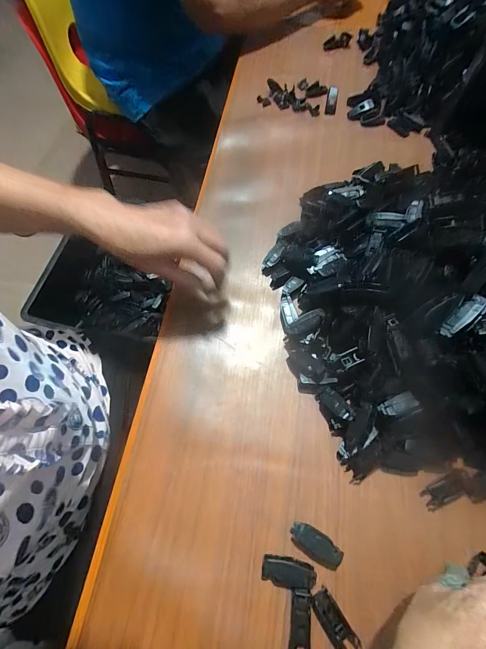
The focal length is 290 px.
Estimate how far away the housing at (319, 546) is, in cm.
28.1
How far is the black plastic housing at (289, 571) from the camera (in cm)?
27.1
